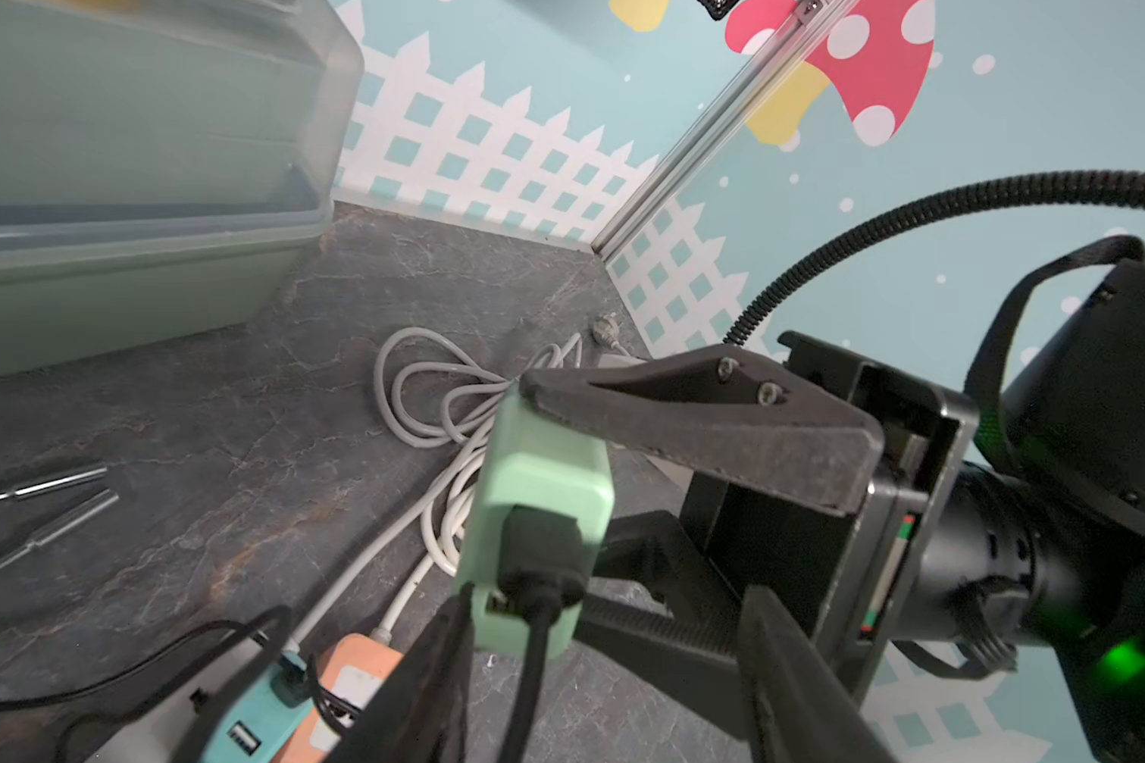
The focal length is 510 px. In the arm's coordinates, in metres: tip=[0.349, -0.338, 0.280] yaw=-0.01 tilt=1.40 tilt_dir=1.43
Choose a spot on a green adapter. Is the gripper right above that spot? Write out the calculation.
Green adapter: at (533, 483)
Where the gripper would land: below the image
Error right in the image ~ -0.020 m
Error up in the image ~ 0.020 m
Image right, in the arm's axes = (cos(yaw), sin(yaw)) = (cos(-0.01), sin(-0.01)) = (1.000, -0.010)
Image up, in the arm's axes = (-sin(yaw), cos(yaw)) = (0.010, 1.000)
Move = error right * image right + error up * image up = -0.020 * (1.000, -0.010) + 0.020 * (0.010, 1.000) = (-0.020, 0.020) m
Target = tip + move = (0.349, -0.338) + (-0.020, 0.020) = (0.329, -0.318) m
Distance to move = sqrt((-0.020)**2 + 0.020**2) = 0.028 m
Lined up (within 0.02 m)? 0.028 >= 0.02, so no
